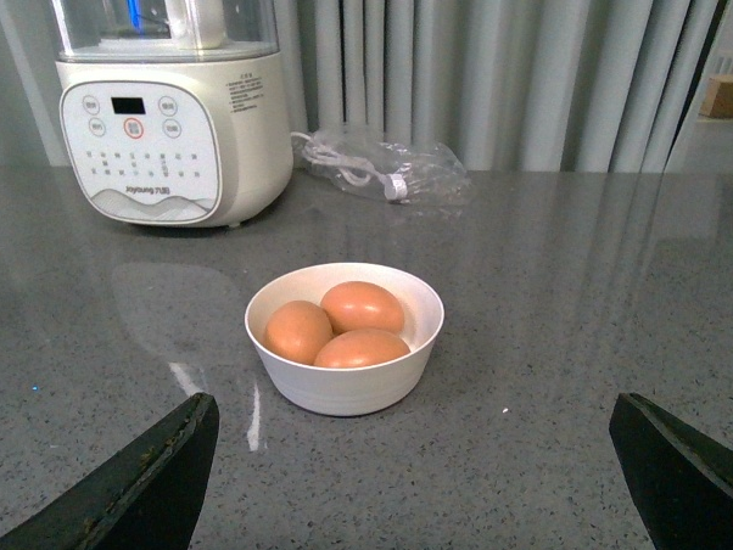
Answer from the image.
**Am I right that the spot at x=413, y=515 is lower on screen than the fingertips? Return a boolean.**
True.

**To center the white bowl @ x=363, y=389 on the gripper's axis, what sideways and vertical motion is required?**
To center the white bowl @ x=363, y=389 on the tool axis, the gripper moves 10 mm to the left and 100 mm down.

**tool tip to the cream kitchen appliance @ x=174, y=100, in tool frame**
176 mm to the left, 9 mm up and 371 mm forward, gripper frame.

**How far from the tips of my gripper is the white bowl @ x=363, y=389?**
158 mm away.

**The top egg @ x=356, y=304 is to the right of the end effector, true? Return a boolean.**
False

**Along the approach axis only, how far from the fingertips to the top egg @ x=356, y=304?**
190 mm ahead.

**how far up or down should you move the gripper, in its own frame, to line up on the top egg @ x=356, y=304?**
The TCP, moving up or down in the gripper's frame to center on the top egg @ x=356, y=304, needs to go 89 mm down.

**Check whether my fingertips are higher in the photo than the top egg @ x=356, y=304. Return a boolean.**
False.

